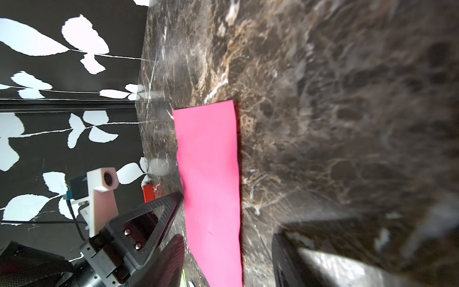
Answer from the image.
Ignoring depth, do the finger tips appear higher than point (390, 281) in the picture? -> Yes.
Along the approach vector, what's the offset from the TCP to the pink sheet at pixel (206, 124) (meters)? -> 0.082
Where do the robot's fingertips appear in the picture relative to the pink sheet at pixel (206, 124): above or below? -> Below.
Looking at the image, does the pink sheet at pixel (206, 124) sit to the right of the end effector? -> No.
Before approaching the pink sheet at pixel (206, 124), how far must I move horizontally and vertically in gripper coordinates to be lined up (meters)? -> 0.021 left, 0.038 up
